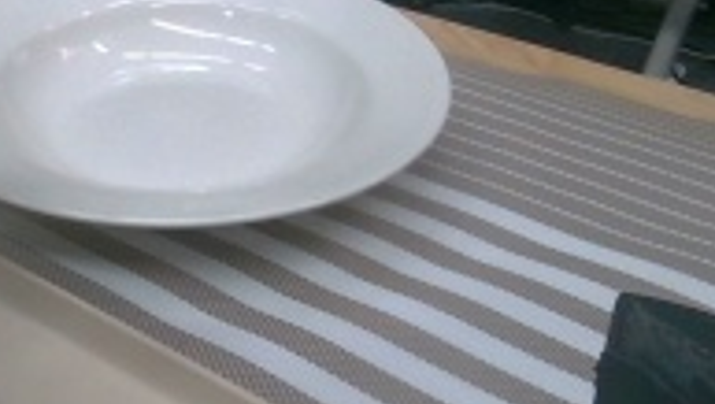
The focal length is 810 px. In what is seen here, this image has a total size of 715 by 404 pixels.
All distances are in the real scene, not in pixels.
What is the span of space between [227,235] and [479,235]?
0.305ft

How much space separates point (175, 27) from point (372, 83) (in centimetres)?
10.6

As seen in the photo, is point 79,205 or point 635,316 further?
point 79,205

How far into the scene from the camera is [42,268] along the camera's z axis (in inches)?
10.50

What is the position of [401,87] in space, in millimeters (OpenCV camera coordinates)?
(16, -44, 332)

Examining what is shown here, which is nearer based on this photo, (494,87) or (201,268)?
(201,268)

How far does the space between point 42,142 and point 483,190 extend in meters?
0.176

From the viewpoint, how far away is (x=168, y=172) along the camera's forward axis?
12.19 inches

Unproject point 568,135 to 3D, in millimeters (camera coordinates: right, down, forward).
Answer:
(89, -27, 379)

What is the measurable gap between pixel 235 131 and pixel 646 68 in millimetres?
1522

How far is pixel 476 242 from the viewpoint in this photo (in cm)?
30.7

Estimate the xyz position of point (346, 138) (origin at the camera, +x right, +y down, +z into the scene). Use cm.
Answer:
(-0.5, -2.3, 31.2)

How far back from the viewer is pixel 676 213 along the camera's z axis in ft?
1.114

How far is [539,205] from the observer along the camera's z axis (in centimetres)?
33.3

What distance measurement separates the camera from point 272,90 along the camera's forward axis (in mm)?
363

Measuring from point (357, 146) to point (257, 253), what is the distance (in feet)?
0.178

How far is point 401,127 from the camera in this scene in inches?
12.05

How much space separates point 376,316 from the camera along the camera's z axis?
269 mm

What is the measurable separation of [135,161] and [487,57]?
0.763ft

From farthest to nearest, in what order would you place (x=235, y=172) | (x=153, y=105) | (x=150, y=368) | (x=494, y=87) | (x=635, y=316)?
(x=494, y=87) > (x=153, y=105) > (x=235, y=172) > (x=150, y=368) > (x=635, y=316)

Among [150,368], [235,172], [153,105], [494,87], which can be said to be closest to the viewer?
[150,368]

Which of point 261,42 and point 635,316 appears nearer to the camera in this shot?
point 635,316

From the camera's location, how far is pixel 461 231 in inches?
12.27
